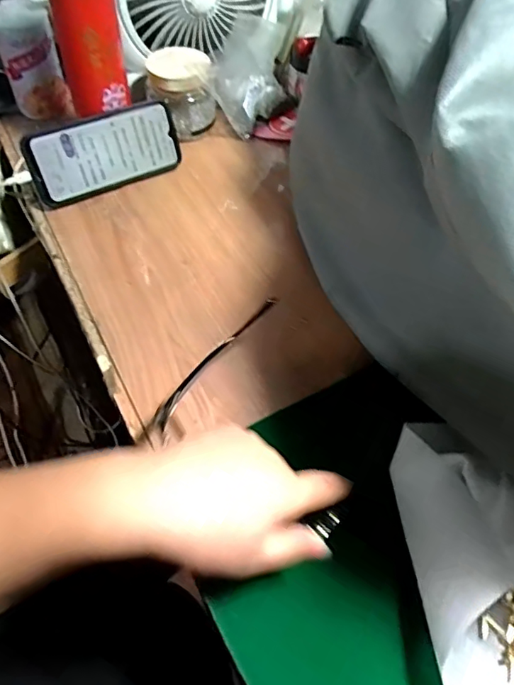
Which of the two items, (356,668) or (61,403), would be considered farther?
(61,403)

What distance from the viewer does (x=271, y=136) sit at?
0.664 metres

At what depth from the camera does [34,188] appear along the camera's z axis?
1.864 ft

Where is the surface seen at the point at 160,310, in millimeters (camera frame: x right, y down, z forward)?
(-92, -31, 494)

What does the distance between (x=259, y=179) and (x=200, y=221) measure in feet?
0.373

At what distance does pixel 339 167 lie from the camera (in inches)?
18.36

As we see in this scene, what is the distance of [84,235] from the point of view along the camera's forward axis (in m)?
0.552

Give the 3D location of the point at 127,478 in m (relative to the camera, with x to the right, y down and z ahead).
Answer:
(-0.067, 0.070, 0.275)

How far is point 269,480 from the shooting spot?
304mm

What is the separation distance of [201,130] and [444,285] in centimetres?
40.6

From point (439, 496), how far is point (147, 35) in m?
0.605

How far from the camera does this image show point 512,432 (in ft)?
1.232

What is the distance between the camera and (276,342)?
47.3 cm

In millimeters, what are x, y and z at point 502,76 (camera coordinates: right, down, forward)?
(140, -152, 283)

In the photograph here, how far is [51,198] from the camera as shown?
1.833 feet

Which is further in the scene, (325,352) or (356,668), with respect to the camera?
(325,352)

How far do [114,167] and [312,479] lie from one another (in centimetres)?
42.6

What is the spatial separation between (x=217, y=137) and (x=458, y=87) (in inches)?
16.61

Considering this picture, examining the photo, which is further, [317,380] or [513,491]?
[317,380]

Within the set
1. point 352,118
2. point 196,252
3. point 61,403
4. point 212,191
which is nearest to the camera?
point 352,118

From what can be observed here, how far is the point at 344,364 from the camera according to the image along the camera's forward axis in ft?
1.491

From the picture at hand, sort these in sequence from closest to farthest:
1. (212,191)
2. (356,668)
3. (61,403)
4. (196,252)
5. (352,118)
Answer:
(356,668) < (352,118) < (196,252) < (212,191) < (61,403)

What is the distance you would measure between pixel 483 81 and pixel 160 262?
0.341m
